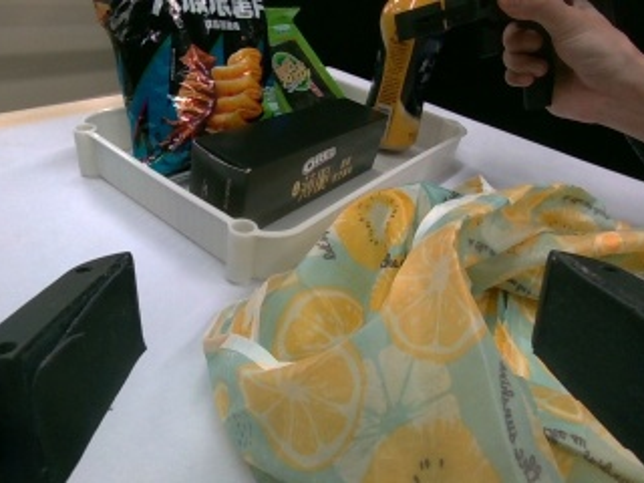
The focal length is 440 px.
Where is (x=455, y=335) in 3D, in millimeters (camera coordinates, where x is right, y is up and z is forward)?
(33, -23, 111)

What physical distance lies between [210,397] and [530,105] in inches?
14.09

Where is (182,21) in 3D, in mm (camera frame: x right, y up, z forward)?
(-99, 155, 300)

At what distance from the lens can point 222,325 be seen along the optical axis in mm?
205

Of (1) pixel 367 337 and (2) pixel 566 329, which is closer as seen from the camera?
(2) pixel 566 329

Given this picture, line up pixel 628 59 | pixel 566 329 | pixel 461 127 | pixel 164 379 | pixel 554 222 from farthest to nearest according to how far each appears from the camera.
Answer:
pixel 461 127 > pixel 628 59 > pixel 554 222 > pixel 164 379 > pixel 566 329

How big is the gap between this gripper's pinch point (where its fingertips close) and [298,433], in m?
0.06

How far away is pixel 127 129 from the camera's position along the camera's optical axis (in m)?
0.34

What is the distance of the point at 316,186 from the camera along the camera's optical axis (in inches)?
13.28

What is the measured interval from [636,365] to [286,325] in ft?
0.41

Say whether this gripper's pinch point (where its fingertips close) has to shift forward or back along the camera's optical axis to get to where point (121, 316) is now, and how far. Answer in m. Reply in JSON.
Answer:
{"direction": "back", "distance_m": 0.032}

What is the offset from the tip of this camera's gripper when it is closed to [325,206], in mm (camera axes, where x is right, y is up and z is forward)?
(0, 35, 231)

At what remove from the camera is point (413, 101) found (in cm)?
41.9

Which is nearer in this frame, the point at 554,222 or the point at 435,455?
the point at 435,455

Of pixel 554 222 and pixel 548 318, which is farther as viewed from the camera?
pixel 554 222

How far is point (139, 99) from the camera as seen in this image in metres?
0.30

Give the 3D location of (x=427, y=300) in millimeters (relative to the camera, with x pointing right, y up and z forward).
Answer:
(28, -16, 119)

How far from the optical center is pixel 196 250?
0.27m

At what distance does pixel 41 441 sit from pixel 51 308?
20 mm

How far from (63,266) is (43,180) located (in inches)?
4.02

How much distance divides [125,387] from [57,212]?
14.9cm

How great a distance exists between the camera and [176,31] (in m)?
0.30

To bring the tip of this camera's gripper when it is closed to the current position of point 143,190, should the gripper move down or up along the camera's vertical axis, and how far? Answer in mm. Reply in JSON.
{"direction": "up", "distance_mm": 42}

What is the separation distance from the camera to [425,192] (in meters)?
0.21

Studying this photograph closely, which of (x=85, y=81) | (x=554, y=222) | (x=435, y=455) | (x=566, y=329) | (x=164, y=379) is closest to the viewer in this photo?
(x=566, y=329)

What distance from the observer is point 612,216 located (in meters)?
0.44

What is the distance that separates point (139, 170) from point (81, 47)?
1.43m
